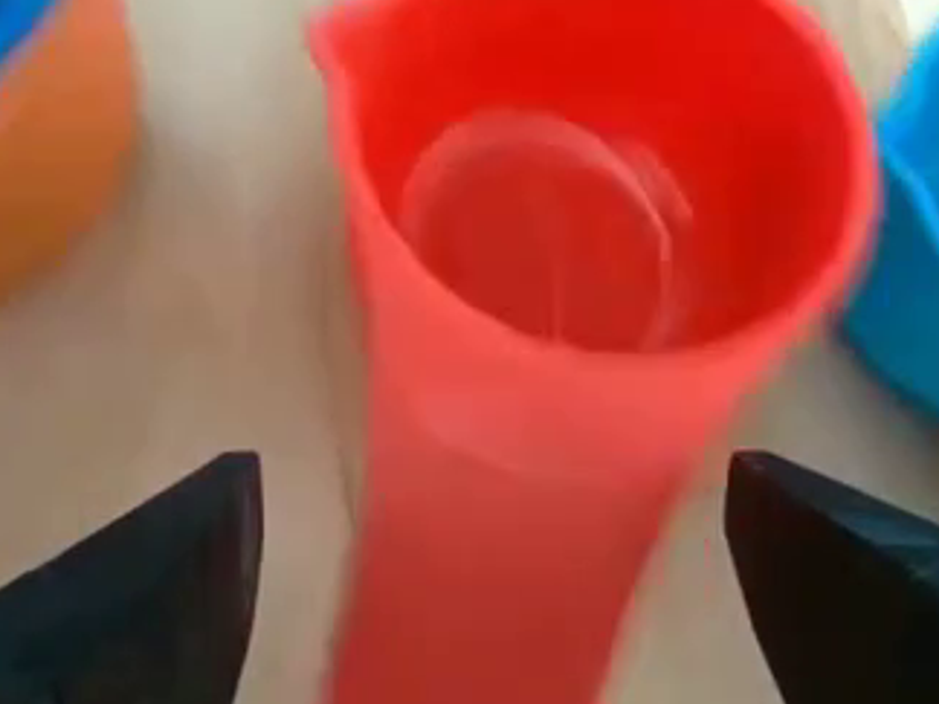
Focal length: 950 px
Query: Robot, how far up or down in your own frame do you need to shift to line up with the red measuring cup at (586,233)? In inches, please. Answer in JSON. Count down as positive.
Result: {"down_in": -0.5}
Query: To grab the red measuring cup, do I steer left or right? Answer in JSON.
Result: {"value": "right"}
Query: Advance the TCP 5 inches along its approach direction: would it remain short of the red measuring cup? Answer in JSON.
Result: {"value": false}
